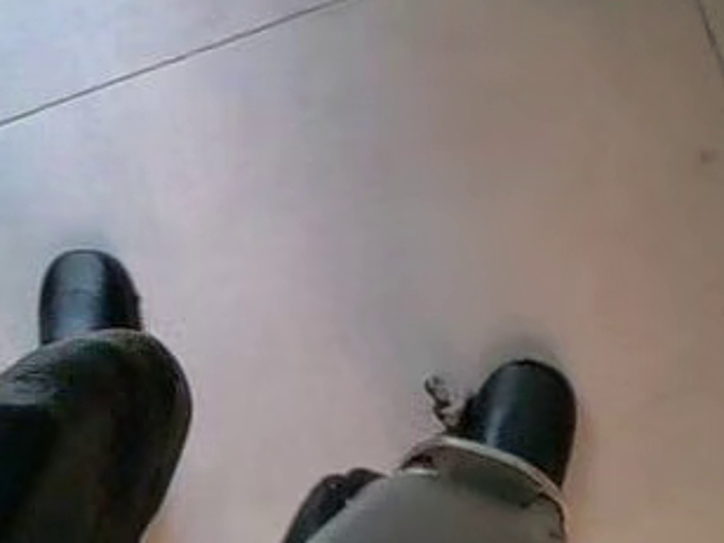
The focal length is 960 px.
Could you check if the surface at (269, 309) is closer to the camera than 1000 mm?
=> Yes.
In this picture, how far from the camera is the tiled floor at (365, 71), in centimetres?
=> 63.1
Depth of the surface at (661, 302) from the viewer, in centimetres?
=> 59.1
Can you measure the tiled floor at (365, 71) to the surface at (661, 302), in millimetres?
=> 244
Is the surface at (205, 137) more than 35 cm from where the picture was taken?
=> Yes.
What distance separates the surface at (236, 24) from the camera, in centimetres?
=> 65.0
